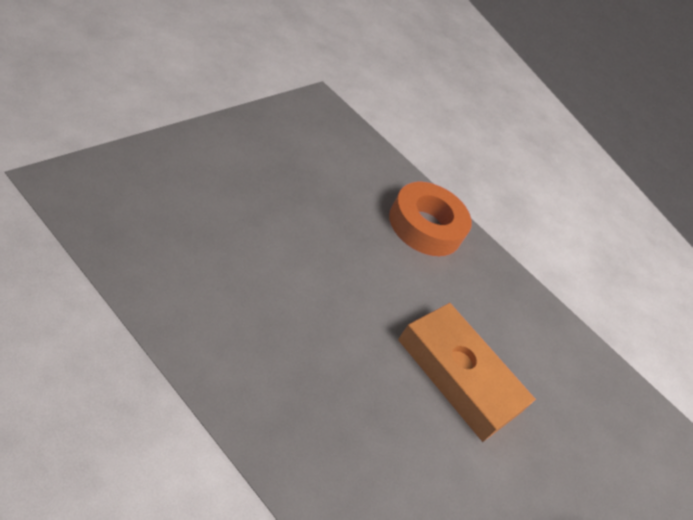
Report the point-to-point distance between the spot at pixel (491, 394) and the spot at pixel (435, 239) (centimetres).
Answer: 13
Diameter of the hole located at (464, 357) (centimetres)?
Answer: 2
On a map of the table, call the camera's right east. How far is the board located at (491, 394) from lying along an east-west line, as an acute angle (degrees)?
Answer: 51
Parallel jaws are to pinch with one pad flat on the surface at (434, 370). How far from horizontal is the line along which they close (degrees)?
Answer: 0
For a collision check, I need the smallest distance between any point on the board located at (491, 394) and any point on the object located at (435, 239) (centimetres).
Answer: 6
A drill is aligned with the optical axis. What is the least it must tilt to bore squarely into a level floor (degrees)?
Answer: 45
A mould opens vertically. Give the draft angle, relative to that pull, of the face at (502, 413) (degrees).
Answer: 90
